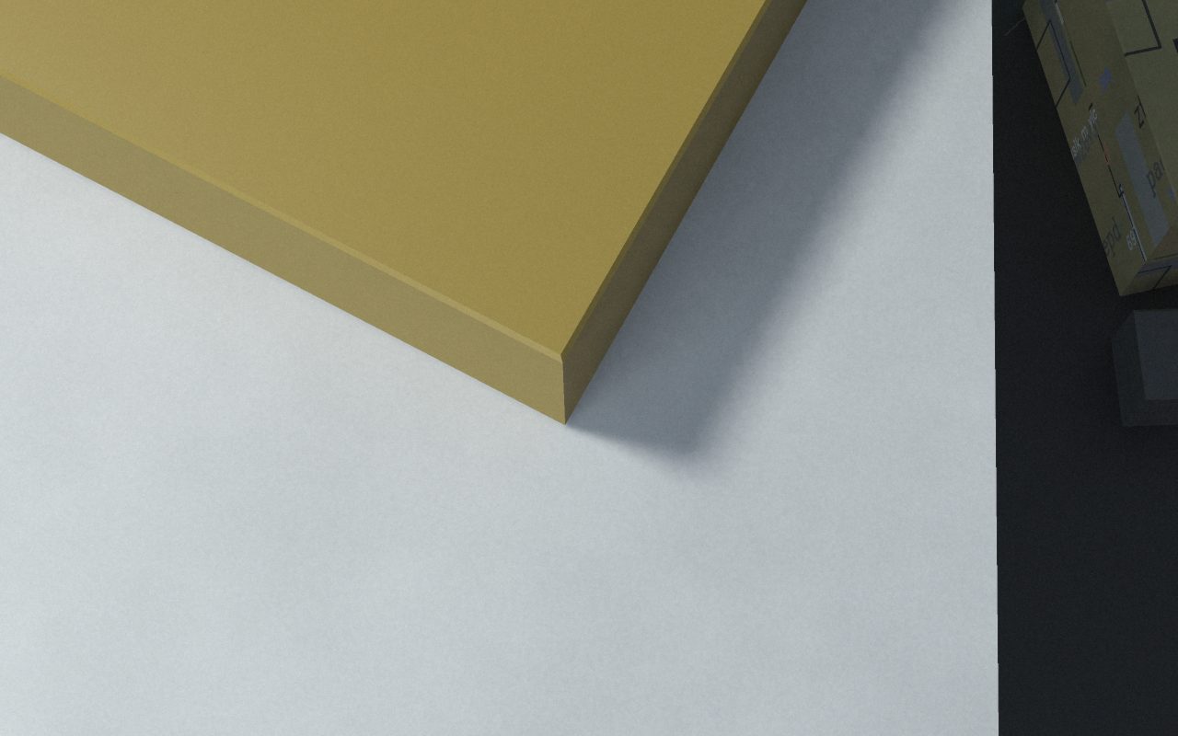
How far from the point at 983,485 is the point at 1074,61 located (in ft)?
1.522

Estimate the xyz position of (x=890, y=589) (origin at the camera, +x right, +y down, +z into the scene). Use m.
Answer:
(0.048, 0.035, 0.308)

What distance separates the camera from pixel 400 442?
0.316 metres

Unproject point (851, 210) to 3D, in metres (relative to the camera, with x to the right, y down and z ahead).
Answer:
(0.045, -0.027, 0.329)

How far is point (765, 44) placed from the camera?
12.65 inches

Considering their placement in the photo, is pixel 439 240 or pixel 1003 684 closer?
pixel 439 240

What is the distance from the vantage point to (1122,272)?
73.8 cm

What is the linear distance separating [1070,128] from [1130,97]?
0.224ft

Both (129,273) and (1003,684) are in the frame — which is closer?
(129,273)

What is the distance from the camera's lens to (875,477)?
31.4cm

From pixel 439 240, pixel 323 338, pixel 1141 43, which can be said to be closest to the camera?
pixel 439 240

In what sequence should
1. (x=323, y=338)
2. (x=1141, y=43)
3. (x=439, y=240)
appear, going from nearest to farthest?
(x=439, y=240), (x=323, y=338), (x=1141, y=43)

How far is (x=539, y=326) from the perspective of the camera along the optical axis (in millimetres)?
288

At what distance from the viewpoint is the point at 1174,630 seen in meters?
0.704

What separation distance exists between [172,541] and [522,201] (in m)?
0.080

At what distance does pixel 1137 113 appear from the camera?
27.13 inches

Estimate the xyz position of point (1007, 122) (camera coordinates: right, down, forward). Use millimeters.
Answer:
(167, -98, 770)

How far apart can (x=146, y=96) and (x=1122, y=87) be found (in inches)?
18.89

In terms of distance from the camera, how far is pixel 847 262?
0.326 m

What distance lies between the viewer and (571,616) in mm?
307

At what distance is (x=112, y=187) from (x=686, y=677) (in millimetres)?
127

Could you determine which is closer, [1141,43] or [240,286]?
[240,286]

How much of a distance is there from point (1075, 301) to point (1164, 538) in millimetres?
97
